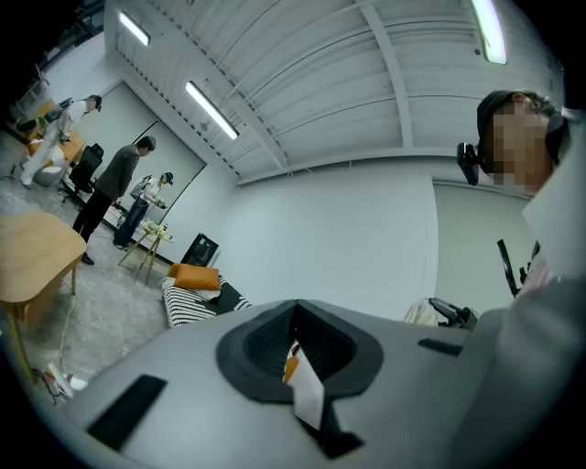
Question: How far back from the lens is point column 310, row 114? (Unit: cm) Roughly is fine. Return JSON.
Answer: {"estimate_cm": 129}

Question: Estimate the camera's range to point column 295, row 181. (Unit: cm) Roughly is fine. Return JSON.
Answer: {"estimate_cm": 200}

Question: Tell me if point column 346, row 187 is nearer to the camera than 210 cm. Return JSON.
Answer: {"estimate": true}

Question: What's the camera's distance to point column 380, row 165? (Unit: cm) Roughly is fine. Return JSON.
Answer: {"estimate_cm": 131}

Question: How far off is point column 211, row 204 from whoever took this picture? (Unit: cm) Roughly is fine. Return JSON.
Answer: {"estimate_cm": 274}

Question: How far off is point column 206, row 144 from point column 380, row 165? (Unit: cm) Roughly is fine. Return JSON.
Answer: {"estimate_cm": 329}

